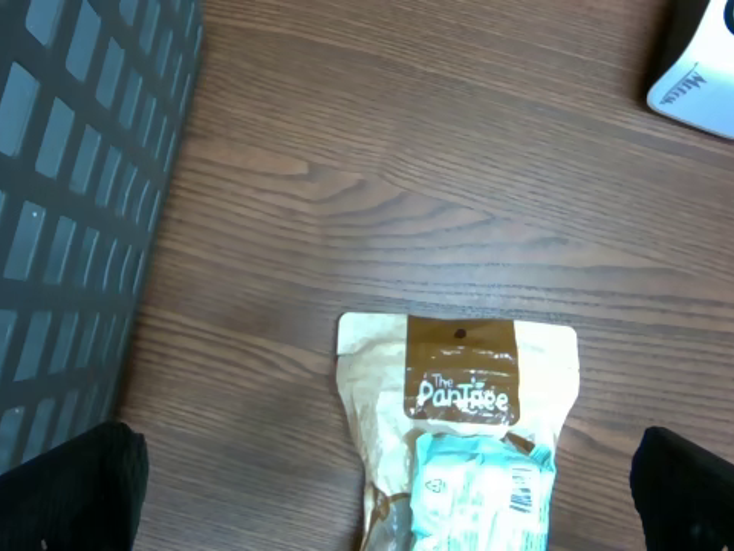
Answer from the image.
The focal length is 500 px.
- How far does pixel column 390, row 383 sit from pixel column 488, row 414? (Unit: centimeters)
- I'd say 6.0 cm.
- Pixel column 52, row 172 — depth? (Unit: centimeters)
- 17.3 cm or so.
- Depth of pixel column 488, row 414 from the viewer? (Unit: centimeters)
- I'd estimate 29.0 cm.
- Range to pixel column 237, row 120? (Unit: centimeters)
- Estimated at 34.6 cm.
